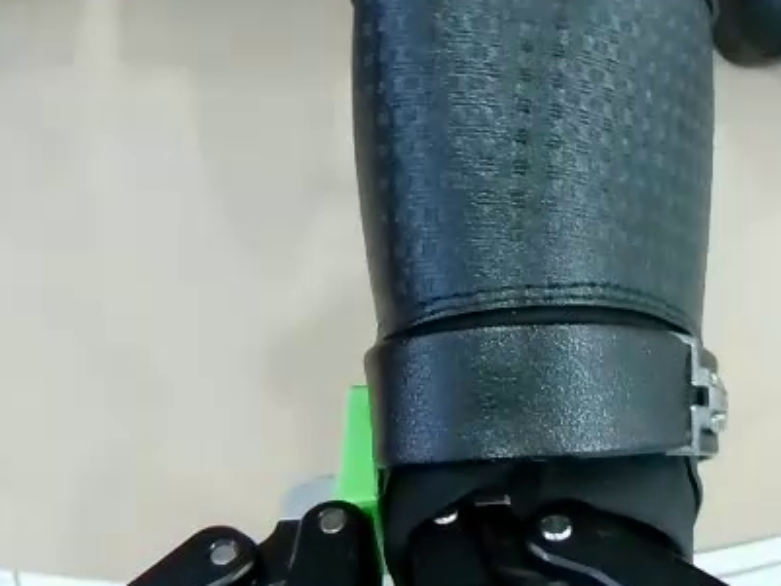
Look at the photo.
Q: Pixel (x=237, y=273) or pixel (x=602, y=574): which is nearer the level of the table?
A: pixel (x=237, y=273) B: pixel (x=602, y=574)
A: A: pixel (x=237, y=273)
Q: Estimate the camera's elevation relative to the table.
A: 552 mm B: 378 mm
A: B: 378 mm
